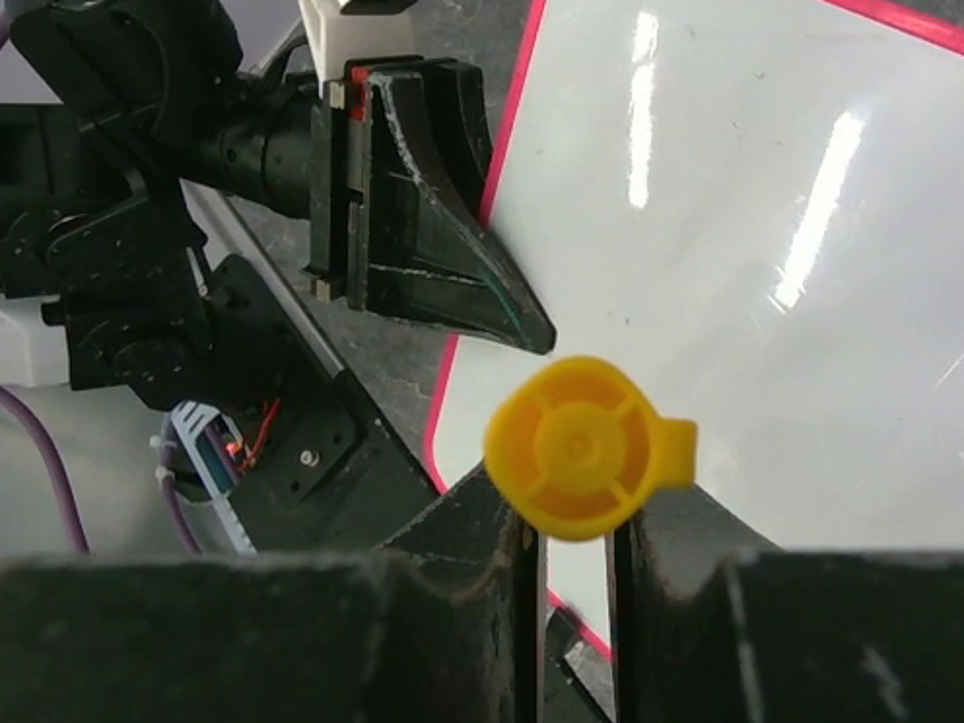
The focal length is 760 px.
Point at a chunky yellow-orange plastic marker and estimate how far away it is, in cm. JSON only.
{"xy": [580, 449], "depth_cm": 8.5}
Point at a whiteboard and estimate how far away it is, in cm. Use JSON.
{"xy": [883, 245], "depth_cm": 21.5}
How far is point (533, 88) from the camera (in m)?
0.29
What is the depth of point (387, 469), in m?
0.45
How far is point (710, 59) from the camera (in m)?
0.25
